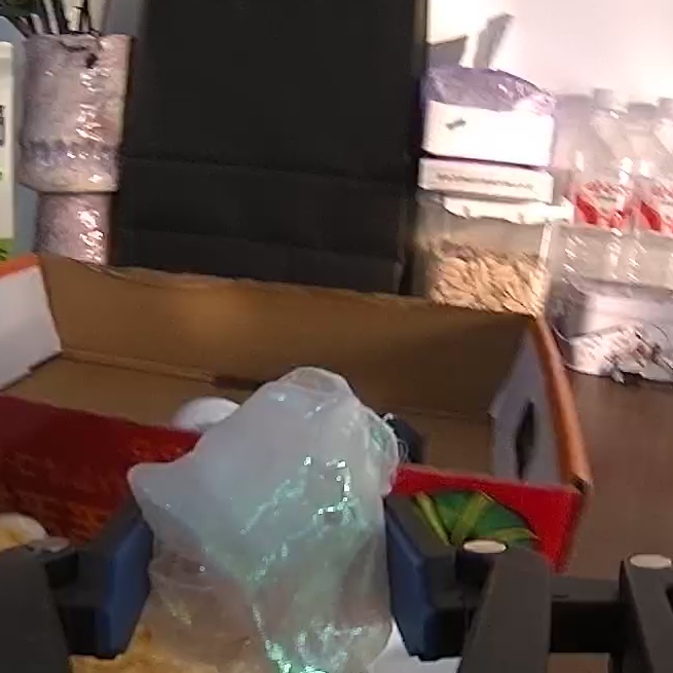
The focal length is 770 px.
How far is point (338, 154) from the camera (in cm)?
60.4
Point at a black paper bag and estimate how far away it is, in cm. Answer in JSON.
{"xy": [278, 62], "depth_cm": 60.8}
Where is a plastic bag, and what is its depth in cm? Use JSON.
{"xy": [267, 521], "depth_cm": 12.3}
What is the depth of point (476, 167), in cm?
53.3
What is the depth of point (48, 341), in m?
0.504
